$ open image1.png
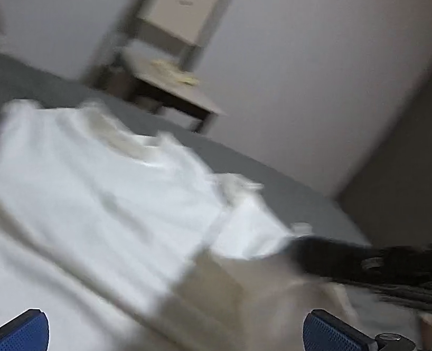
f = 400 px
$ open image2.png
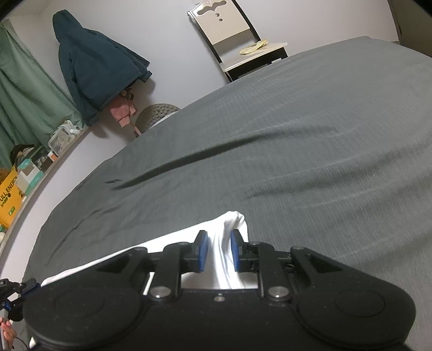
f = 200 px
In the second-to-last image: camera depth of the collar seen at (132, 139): 1.8 feet
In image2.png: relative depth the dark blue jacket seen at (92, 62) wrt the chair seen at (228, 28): -0.7 feet
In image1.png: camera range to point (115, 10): 5.4 feet
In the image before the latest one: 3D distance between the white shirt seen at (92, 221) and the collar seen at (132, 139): 0.7 feet
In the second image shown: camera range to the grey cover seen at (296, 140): 0.8 feet
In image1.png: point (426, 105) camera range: 8.4 feet
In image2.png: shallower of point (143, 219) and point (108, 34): Point (143, 219)
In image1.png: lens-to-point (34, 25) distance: 5.0 feet
